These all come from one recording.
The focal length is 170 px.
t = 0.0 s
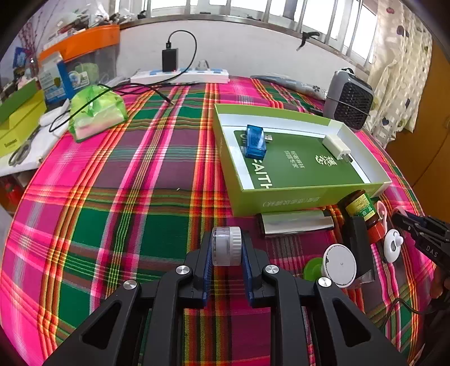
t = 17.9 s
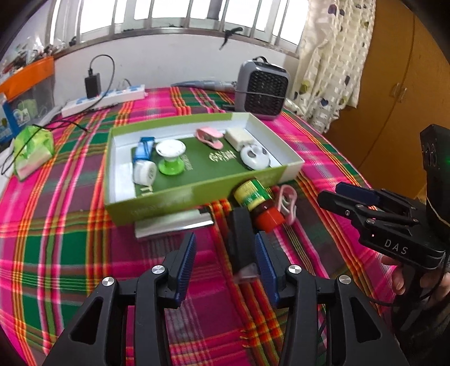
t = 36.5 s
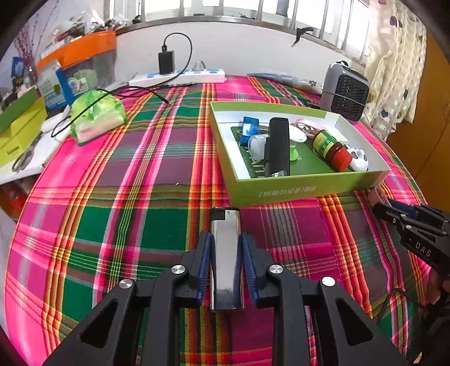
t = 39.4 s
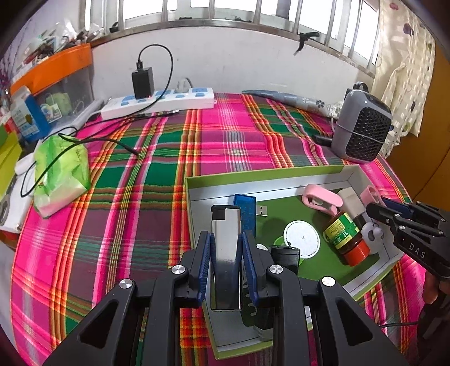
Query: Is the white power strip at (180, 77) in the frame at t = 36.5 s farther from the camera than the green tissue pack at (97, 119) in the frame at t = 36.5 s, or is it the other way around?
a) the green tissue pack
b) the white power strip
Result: b)
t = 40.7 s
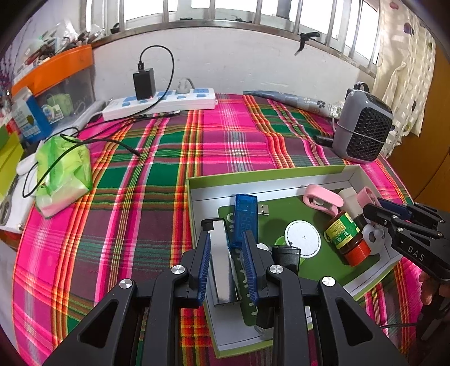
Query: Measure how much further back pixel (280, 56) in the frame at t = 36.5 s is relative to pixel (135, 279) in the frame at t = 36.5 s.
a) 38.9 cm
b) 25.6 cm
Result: a)
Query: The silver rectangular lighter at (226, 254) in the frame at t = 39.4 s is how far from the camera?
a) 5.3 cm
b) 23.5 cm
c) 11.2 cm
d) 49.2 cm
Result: c)
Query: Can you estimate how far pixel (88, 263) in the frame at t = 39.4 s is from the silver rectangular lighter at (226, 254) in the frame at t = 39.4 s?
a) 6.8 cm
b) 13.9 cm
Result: b)
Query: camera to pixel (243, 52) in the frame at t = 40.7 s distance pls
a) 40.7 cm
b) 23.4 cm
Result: a)
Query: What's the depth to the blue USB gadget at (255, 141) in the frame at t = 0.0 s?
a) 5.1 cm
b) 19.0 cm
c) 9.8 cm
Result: b)
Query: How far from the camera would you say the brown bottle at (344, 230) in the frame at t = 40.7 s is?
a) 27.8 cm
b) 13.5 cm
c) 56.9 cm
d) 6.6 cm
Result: b)
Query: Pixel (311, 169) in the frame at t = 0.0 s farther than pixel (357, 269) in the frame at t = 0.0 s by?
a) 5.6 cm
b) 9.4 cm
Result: b)
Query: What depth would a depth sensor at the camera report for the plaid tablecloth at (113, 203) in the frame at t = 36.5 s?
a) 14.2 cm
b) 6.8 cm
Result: a)
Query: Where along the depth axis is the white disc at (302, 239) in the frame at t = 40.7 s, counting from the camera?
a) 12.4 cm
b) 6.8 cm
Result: a)
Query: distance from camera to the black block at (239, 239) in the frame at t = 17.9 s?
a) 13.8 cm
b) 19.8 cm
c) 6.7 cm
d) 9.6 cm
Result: a)
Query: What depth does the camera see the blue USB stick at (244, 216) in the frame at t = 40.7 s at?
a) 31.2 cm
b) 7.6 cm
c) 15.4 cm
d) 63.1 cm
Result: c)
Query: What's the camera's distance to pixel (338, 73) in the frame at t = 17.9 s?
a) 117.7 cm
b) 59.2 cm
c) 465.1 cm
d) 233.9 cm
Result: b)
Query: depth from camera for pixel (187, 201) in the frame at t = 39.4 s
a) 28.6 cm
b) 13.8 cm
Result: b)
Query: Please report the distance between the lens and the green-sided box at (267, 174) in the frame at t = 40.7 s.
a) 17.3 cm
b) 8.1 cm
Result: a)
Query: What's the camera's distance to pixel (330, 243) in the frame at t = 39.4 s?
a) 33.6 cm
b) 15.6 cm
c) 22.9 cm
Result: b)
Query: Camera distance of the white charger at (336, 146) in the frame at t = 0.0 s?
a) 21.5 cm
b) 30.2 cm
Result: a)
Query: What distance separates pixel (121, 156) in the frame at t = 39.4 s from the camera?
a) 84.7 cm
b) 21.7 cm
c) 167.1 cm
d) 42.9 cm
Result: b)
